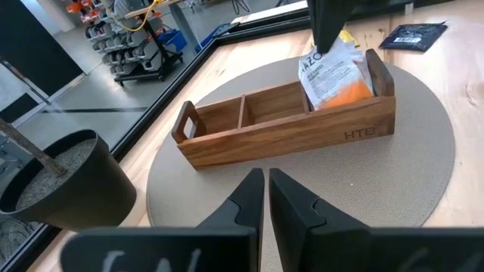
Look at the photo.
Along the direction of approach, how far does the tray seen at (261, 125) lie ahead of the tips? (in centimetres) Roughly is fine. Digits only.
16
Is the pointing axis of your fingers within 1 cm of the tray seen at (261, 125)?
Nope.
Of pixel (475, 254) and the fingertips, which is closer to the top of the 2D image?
The fingertips.
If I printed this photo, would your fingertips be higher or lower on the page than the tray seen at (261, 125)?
Lower.
